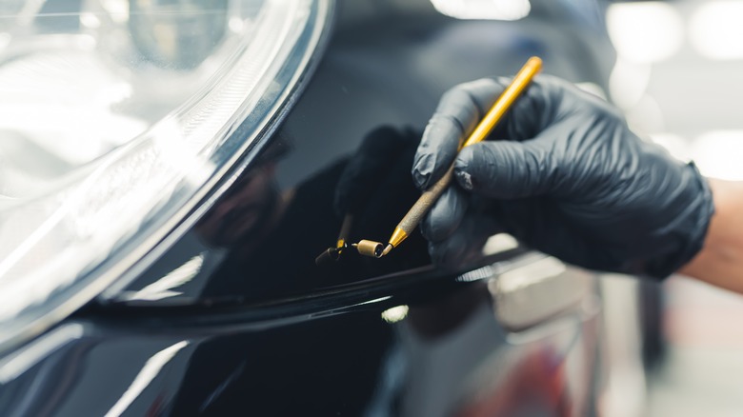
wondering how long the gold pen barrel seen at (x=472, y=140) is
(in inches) The longest measurement of the gold pen barrel seen at (x=472, y=140) is around 5.0 in.
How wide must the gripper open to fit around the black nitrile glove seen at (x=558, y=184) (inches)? In reality, the black nitrile glove seen at (x=558, y=184) is 3.6 in wide.
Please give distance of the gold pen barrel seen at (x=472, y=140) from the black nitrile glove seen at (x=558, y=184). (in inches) From the gold pen barrel seen at (x=472, y=140) to the black nitrile glove seen at (x=558, y=184) it is 2.7 in.
